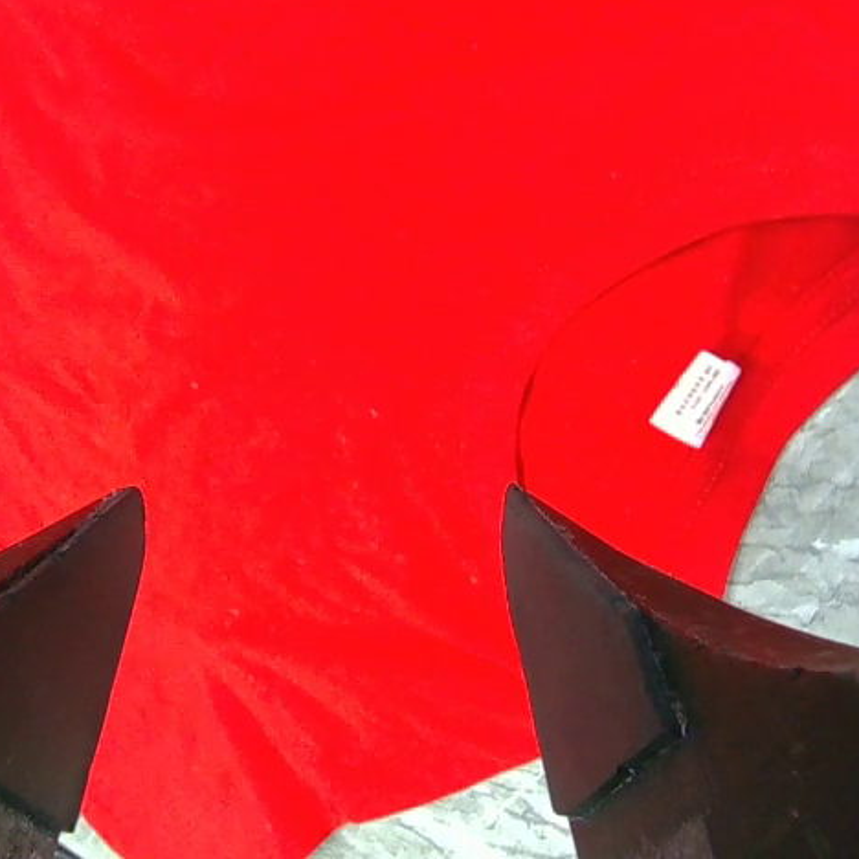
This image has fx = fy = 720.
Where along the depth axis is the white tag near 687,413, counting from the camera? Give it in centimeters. About 20.7 centimeters
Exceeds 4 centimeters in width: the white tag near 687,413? No
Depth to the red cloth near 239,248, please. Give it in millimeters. About 291 millimeters
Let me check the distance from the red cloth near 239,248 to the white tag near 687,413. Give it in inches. About 7.0 inches
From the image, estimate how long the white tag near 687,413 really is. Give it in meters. About 0.026 meters
